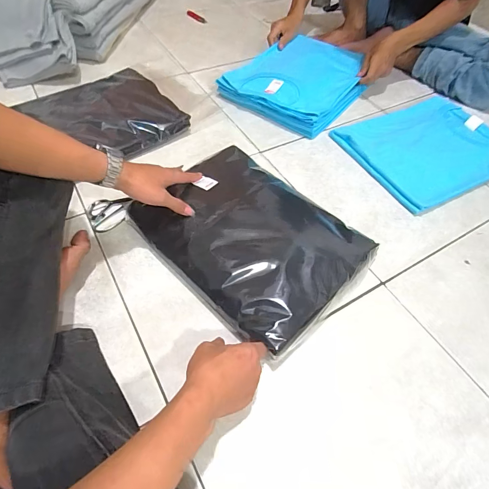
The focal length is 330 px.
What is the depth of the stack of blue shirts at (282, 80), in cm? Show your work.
Opposite edges: (216, 80), (366, 88)
True span ≈ 41.0 cm
Apparent span = √((366 − 216)² + (88 − 80)²) = 150 px
Depth = focal length × true span / apparent span = 330 × 41.0 / 150 = 90.2 cm
